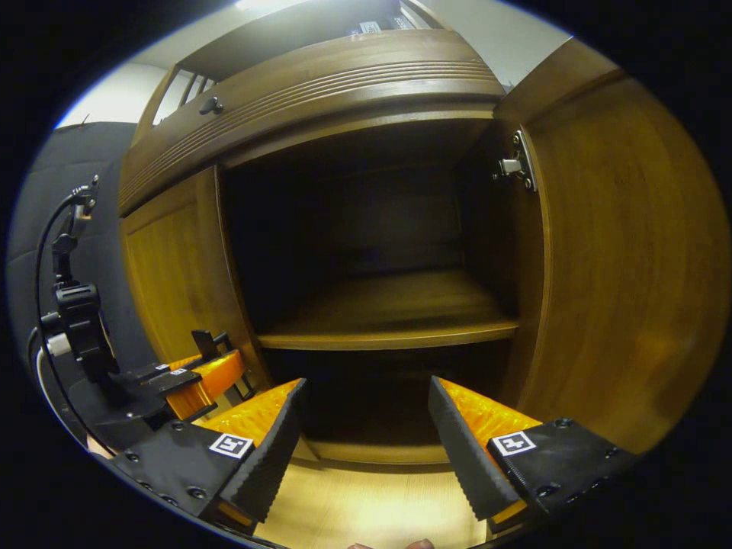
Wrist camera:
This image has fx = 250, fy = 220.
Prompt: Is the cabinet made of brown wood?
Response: Yes, it looks like brown wood.

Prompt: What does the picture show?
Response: A fisheye view of an open, empty-looking wooden cabinet, with black and orange gripper jaws in front and another gripper to the left.

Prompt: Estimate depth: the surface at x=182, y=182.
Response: 124mm

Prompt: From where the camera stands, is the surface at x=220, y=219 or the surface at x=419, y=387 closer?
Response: the surface at x=220, y=219

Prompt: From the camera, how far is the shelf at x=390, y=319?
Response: 175mm

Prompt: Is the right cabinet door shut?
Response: No, it's open.

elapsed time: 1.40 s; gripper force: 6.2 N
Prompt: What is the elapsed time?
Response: The elapsed time is 1.40 s.

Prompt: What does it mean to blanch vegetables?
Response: Boil briefly, then cool in ice water.

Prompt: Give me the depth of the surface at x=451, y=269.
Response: 306mm

